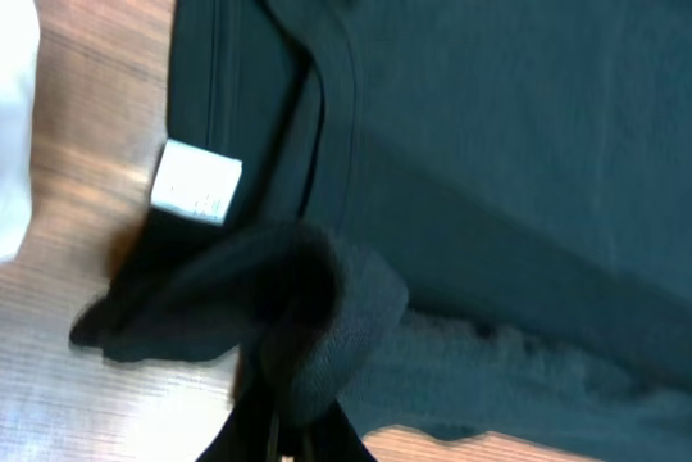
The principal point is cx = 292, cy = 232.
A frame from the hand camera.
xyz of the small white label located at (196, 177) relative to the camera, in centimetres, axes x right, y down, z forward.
-4.1, -2.4, 18.2
